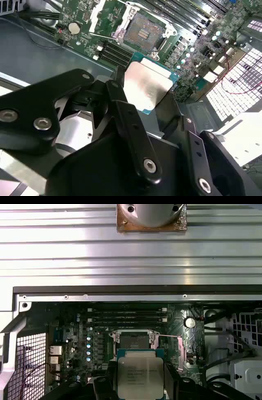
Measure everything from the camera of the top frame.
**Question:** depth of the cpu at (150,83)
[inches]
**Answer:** About 5.7 inches

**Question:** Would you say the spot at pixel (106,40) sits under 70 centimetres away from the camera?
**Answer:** Yes

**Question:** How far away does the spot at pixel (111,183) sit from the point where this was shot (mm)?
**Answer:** About 59 millimetres

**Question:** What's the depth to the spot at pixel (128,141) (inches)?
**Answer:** About 2.8 inches

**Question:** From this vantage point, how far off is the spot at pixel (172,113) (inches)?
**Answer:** About 5.1 inches

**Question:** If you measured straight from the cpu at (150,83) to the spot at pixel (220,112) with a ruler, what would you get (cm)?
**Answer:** About 18.9 centimetres

